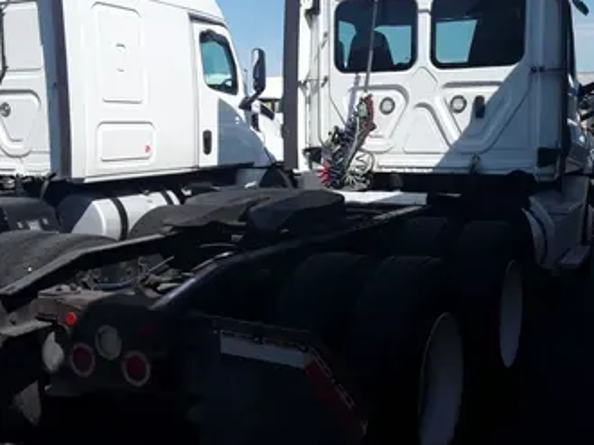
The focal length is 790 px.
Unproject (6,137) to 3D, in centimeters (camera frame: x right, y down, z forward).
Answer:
(-250, -74, 686)

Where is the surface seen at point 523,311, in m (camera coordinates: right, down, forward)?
(1.59, 0.62, 5.53)

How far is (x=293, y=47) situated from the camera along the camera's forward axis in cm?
652

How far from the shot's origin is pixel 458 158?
20.8ft

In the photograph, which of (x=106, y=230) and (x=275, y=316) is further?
(x=106, y=230)

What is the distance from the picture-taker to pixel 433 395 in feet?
12.8

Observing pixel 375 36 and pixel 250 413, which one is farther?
pixel 375 36

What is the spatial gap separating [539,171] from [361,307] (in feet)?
10.5

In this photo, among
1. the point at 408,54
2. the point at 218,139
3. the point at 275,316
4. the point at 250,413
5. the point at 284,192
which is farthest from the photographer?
the point at 218,139

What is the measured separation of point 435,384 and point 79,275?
191 centimetres

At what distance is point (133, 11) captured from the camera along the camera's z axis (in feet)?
23.1

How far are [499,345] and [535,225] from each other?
4.70ft

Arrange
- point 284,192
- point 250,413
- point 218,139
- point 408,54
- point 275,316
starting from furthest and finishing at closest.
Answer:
point 218,139 → point 408,54 → point 284,192 → point 275,316 → point 250,413

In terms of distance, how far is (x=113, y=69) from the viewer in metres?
6.88

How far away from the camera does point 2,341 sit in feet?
11.9

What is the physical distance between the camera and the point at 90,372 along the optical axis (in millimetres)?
3404

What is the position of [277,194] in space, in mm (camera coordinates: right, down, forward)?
(-134, -191, 5413)

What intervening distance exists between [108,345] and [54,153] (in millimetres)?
3664

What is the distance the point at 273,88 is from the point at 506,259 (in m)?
11.4

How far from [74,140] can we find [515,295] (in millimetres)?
3695

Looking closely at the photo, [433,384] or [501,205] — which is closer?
[433,384]

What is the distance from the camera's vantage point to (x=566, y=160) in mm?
6476

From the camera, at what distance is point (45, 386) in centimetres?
405
